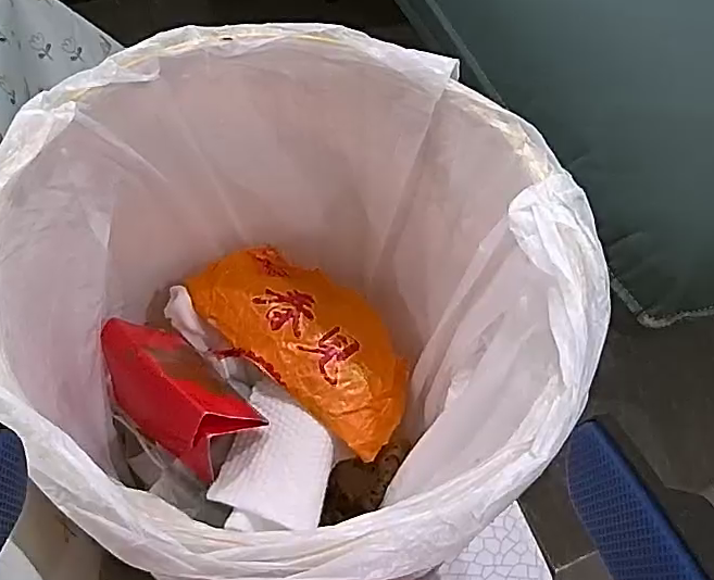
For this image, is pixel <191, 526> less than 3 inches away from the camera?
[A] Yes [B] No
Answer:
B
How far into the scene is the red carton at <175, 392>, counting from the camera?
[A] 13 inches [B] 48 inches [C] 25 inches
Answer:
A
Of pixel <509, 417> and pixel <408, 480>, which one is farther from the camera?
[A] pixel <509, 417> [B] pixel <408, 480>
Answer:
B
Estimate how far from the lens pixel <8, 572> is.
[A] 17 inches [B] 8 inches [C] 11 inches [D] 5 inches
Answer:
B
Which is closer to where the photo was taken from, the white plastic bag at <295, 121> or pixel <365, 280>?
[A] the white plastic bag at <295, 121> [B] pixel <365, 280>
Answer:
A
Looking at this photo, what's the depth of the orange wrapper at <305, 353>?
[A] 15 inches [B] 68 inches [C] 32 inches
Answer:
A
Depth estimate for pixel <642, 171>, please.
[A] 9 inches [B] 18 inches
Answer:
B
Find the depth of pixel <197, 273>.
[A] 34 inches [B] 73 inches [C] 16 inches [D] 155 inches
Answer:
C
